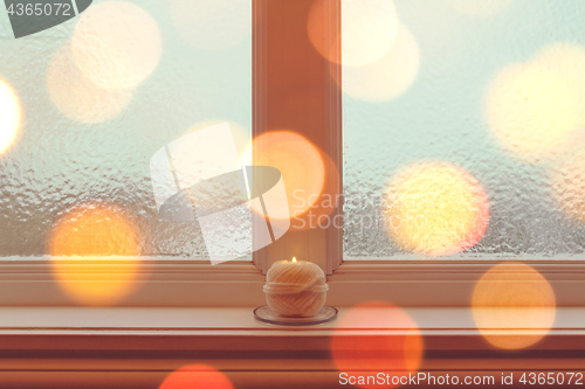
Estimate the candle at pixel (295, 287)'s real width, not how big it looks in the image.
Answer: I'd put it at 7.5 cm.
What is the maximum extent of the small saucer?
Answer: 10.6 cm end to end.
